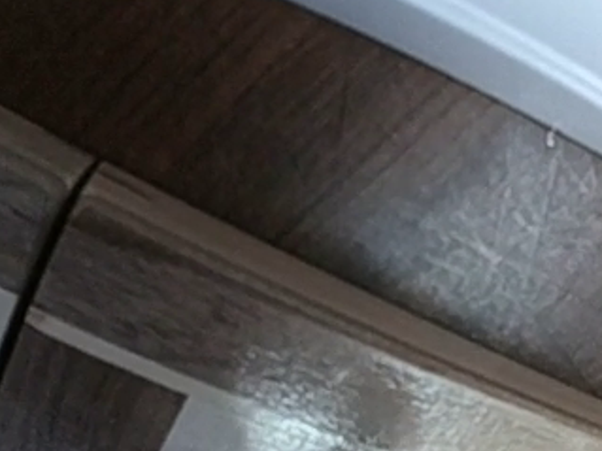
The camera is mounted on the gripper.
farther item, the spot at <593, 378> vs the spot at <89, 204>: The spot at <593, 378>
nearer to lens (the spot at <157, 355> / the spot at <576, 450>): The spot at <157, 355>
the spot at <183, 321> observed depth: 93 mm
